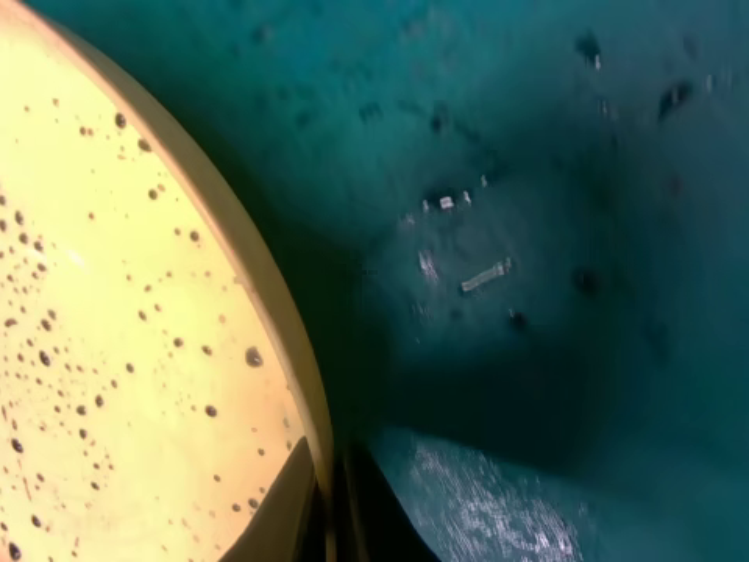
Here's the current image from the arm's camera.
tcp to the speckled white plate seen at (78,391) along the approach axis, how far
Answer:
0.030 meters
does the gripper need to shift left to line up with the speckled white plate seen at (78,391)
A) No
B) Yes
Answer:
B
